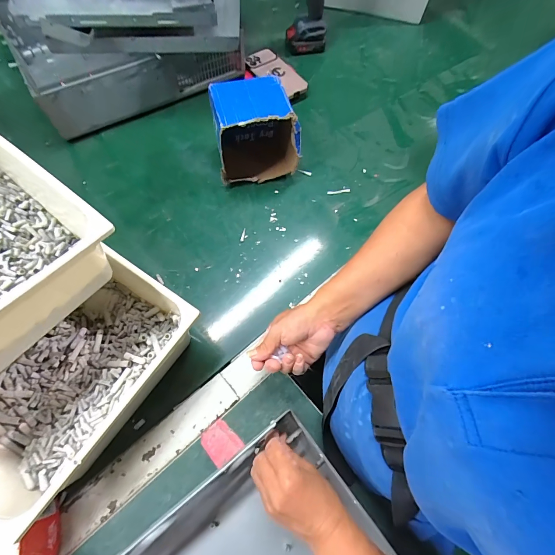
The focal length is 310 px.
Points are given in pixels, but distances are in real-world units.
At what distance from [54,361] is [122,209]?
28.0cm

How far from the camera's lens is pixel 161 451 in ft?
1.368

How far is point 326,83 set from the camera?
2.302 feet

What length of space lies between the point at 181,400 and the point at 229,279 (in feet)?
0.649

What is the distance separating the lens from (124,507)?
39.1 centimetres

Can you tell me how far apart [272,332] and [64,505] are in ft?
1.104

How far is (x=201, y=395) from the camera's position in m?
0.451

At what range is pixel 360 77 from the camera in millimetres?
709

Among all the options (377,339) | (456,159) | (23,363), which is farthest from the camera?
(23,363)

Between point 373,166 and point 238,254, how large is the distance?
1.066ft

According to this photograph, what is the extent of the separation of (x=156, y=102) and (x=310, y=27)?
0.375m

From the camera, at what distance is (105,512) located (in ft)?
1.272

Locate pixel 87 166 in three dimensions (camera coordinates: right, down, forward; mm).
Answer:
(-365, -214, 605)

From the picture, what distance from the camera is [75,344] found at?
1.453 feet

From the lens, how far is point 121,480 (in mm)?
403

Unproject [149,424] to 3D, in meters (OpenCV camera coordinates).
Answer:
(-0.178, 0.204, 0.436)

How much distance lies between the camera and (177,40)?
519 millimetres

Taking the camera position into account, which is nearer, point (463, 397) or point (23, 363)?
point (463, 397)

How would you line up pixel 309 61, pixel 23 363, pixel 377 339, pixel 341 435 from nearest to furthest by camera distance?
1. pixel 377 339
2. pixel 341 435
3. pixel 23 363
4. pixel 309 61

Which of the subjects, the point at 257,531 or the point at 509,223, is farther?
the point at 257,531

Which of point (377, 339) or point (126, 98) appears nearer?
point (377, 339)

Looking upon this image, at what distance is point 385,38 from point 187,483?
98.3 centimetres

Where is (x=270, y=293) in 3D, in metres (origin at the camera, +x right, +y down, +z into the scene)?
(-0.011, 0.027, 0.528)
